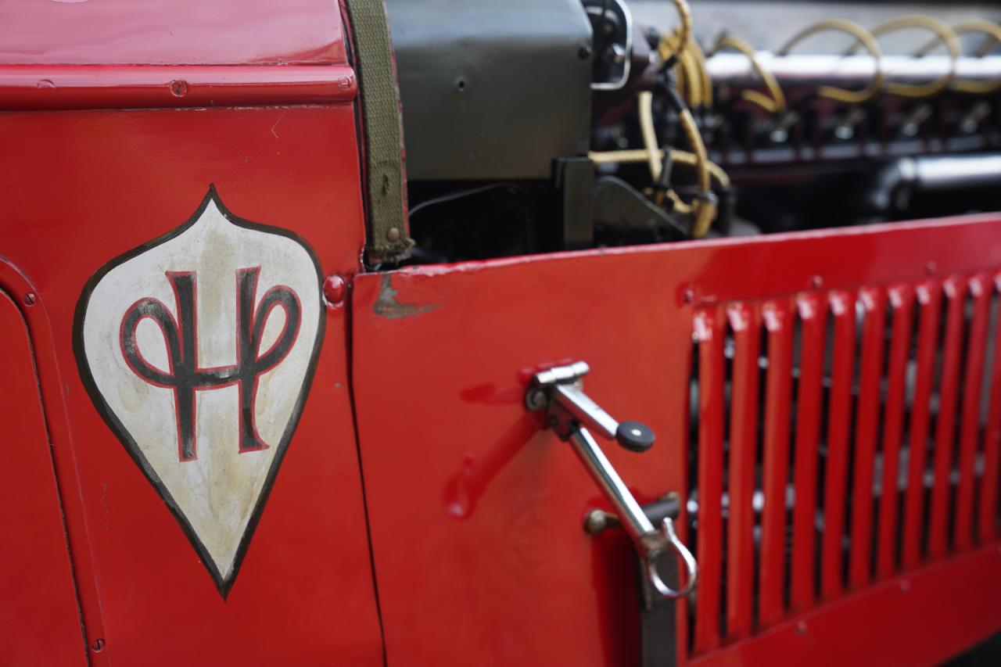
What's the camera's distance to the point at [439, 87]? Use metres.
around 0.692 m
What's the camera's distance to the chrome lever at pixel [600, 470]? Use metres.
around 0.670 m
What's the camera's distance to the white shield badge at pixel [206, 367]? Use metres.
around 0.606 m
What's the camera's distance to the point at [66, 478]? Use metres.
around 0.591 m
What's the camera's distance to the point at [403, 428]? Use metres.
around 0.671 m
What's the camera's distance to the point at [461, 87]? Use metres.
around 0.697 m
